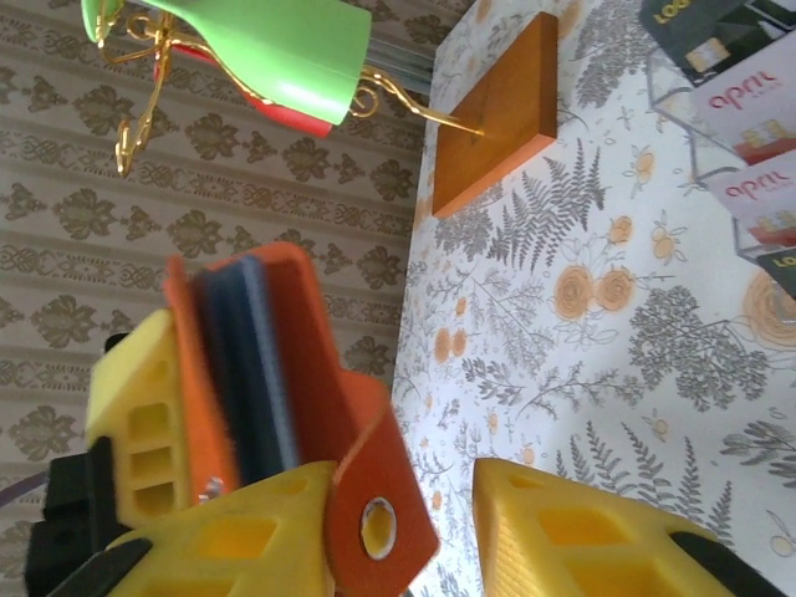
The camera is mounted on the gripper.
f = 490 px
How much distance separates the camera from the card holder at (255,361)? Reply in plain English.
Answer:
The card holder at (255,361) sits about 117 mm away.
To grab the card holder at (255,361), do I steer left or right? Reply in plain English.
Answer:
I'm going with left.
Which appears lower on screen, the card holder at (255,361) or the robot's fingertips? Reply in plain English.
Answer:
In the 2D image, the robot's fingertips appear lower than the card holder at (255,361).
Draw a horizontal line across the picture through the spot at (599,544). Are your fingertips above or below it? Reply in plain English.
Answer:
The fingertips appear above the spot at (599,544) in the picture.
